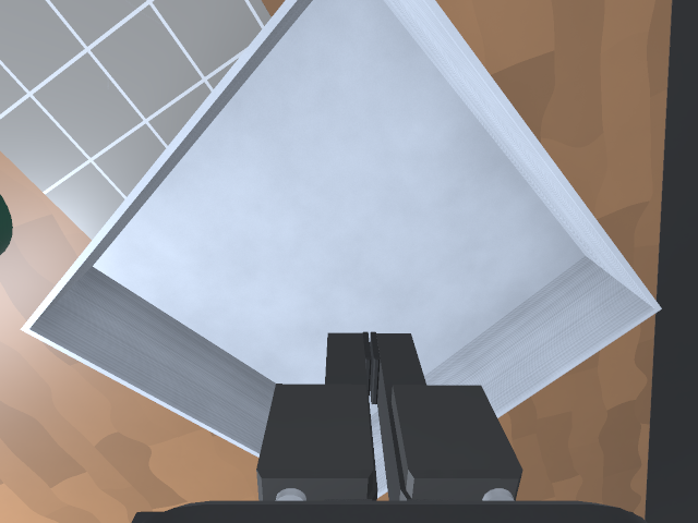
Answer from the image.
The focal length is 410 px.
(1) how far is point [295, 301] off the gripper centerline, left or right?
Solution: Left 1.9 in
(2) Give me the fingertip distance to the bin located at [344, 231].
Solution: Approx. 7.9 in
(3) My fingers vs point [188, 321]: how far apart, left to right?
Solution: Left 5.5 in
